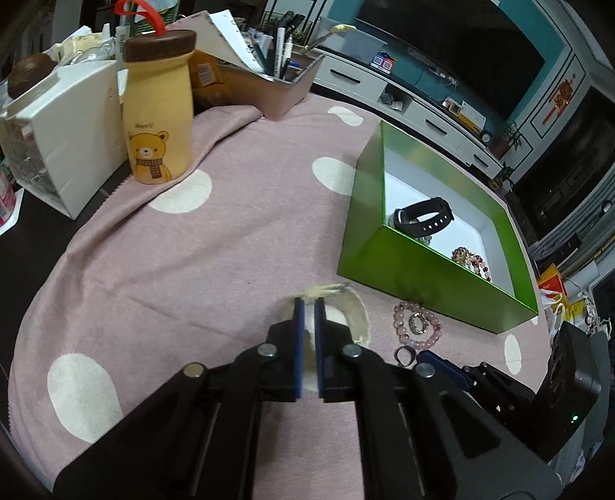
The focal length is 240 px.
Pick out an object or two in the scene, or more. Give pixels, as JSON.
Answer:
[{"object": "black watch", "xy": [425, 219]}]

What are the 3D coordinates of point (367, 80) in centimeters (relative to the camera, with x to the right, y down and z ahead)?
(43.9, -119.1, 138.6)

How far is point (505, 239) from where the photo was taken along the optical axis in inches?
11.40

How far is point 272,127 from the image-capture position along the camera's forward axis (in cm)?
30.4

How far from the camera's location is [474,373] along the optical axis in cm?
14.3

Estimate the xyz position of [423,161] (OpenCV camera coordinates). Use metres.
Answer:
(0.168, -0.120, 0.300)

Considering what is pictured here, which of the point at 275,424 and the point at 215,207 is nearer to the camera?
the point at 275,424

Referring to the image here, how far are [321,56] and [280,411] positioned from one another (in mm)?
487

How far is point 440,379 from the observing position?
6.0 cm

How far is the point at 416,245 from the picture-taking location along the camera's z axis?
0.15 metres

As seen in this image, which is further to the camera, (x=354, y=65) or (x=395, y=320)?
(x=354, y=65)

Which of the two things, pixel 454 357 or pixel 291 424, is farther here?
pixel 454 357

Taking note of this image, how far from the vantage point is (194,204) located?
0.639ft

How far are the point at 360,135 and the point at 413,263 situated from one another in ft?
0.97

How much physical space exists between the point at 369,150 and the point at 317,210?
109 mm

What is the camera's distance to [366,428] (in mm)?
46

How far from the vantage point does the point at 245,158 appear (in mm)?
249

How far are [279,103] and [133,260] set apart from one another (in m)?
0.28
